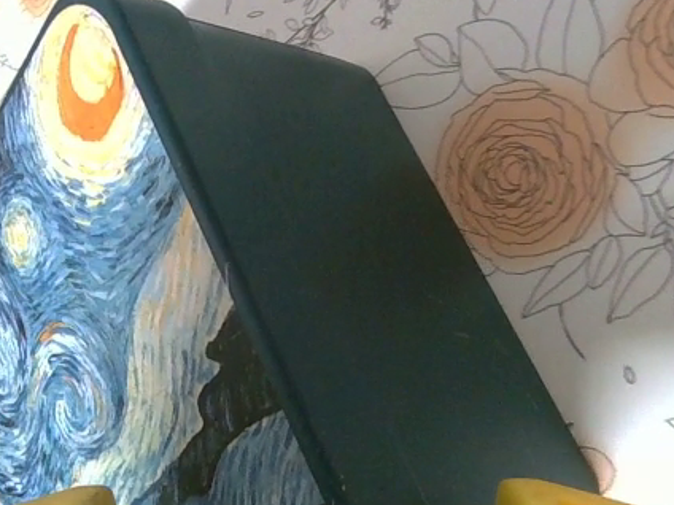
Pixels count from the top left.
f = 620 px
> Find the difference in distance from the camera, pixel (593, 337) versus the blue box at (310, 243).
About 0.029m.
> Compute the depth of pixel (298, 480) in camera coordinates.
Estimated at 0.082m.
> distance from the blue box at (310, 243) to pixel (290, 170)?
It comes to 0.014m.
